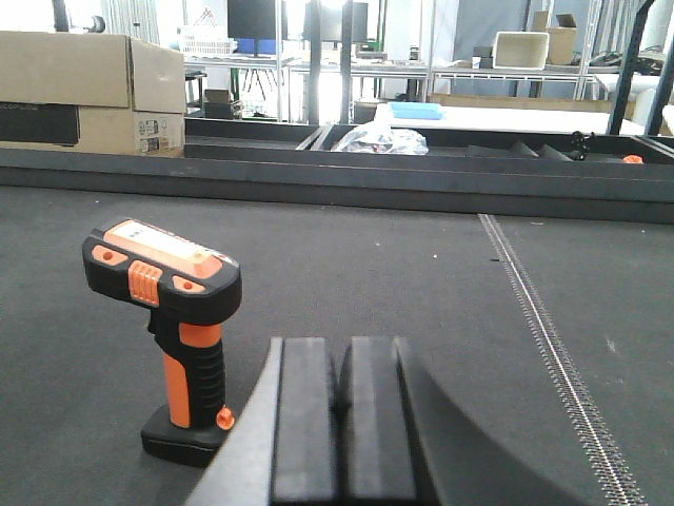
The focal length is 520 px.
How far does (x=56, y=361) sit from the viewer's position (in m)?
0.53

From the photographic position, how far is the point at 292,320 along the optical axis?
1.989 feet

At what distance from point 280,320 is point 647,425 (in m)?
0.37

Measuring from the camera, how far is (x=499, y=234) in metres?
0.86

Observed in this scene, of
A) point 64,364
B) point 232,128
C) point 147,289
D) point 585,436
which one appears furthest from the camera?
point 232,128

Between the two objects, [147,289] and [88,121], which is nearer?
[147,289]

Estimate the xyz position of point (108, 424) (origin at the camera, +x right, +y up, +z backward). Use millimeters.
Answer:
(-190, -159, -448)

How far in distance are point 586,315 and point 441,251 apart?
228mm

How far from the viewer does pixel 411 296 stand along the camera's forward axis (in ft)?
2.18

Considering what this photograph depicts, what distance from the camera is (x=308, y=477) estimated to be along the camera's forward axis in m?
0.08

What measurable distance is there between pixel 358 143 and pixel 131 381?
1199 millimetres

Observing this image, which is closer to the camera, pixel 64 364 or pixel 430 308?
pixel 64 364

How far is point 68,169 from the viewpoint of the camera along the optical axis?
100.6 cm

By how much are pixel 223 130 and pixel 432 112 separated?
2.804 ft

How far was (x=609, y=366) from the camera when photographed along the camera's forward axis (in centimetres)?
53.9

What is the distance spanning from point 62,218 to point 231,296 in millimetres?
657

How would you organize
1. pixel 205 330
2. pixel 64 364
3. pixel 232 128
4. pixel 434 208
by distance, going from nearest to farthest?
1. pixel 205 330
2. pixel 64 364
3. pixel 434 208
4. pixel 232 128

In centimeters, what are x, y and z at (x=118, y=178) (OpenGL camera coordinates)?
(-41.0, 10.9, -100.6)

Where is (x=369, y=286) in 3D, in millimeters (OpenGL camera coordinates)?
(46, -66, -687)

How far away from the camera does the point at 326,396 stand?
0.10m

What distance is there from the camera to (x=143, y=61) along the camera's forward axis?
3.302 feet

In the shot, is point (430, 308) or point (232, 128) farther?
point (232, 128)

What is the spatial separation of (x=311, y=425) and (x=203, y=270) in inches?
11.16
